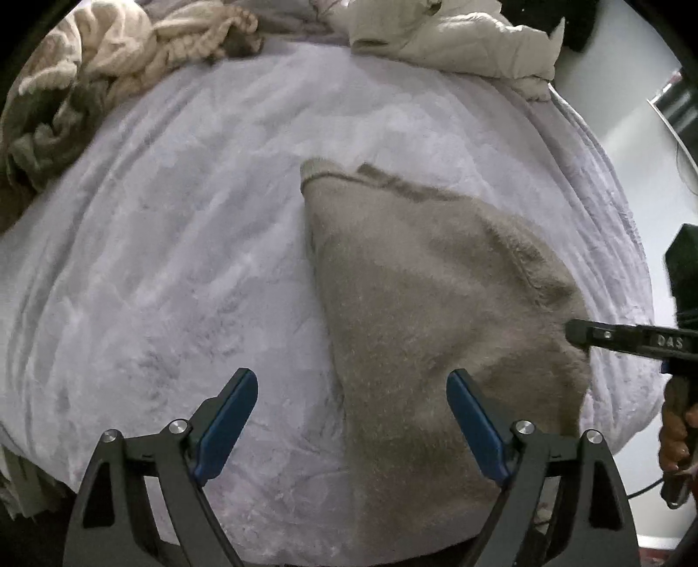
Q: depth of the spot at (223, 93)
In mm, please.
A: 256 millimeters
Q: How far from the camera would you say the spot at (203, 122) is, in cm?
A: 23.7 centimeters
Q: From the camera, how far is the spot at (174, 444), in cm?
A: 5.7 centimeters
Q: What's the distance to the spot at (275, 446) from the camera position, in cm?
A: 15.9 centimeters
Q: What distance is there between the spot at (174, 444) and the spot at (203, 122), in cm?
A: 33.2 centimeters
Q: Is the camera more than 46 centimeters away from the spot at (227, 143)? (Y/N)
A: N
